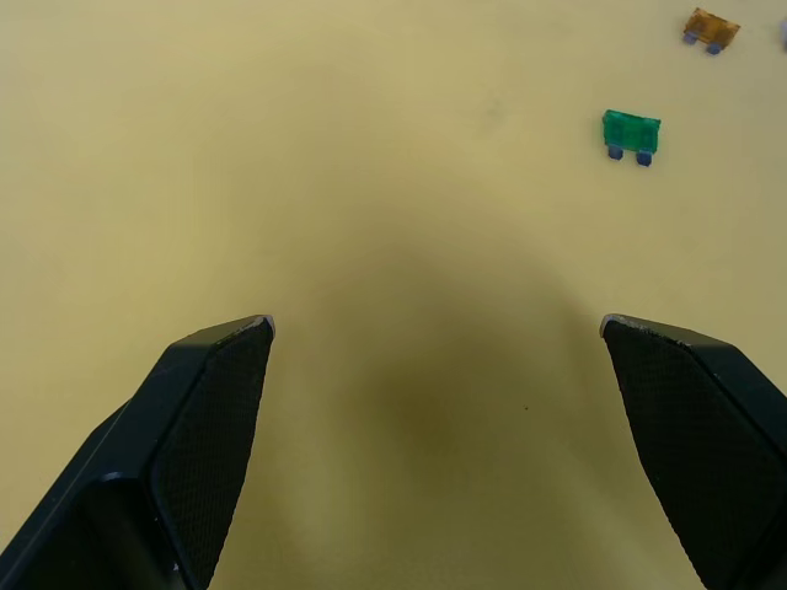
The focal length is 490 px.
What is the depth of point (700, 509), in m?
0.070
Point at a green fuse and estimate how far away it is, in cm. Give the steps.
Pixel: (627, 132)
Opposite edges: (604, 133), (656, 143)
Size in pixels = √((656 - 604)² + (143 - 133)²) = 53 px
Physical size ≈ 1.8 cm
Distance = focal length · physical size / size in pixels = 490 · 1.8 / 53 = 16.6 cm
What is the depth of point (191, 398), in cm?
6.4
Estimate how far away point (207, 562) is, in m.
0.068
